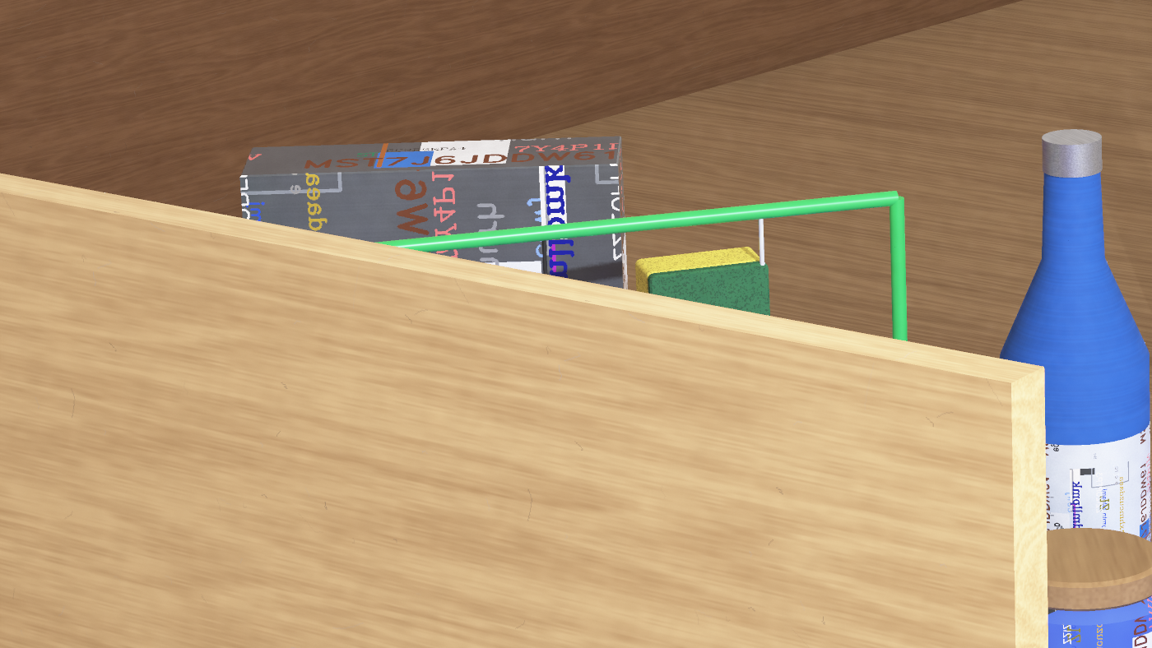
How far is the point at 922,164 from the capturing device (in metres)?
6.301

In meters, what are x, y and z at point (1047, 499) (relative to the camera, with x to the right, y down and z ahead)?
(0.240, 0.089, 2.394)

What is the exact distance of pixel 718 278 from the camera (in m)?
2.346

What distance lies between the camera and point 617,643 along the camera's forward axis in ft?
5.516

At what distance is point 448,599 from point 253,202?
2.402 feet

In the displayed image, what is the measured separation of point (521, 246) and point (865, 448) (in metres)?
0.858

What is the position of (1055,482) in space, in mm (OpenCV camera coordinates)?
(243, 80, 2390)

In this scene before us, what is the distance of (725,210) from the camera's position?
7.664ft

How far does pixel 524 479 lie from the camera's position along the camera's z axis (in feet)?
5.539

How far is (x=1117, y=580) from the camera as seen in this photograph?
2290 mm

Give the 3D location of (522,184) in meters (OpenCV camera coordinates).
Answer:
(-0.027, -0.072, 2.422)

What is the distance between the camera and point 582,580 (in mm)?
1683

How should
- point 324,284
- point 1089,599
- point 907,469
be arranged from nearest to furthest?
1. point 907,469
2. point 324,284
3. point 1089,599

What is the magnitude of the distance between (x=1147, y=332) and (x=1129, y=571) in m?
3.282

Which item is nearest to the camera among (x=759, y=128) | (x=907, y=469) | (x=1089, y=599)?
(x=907, y=469)

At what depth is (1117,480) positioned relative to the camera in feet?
7.846

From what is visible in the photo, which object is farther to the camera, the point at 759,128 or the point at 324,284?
the point at 759,128

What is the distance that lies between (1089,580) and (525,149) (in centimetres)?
38.6

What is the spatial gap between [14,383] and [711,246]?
4.152 m

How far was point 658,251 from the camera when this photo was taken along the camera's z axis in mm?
5964

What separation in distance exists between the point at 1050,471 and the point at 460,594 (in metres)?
0.724

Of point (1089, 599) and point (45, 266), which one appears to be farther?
point (1089, 599)

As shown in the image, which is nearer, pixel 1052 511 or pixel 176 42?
pixel 1052 511
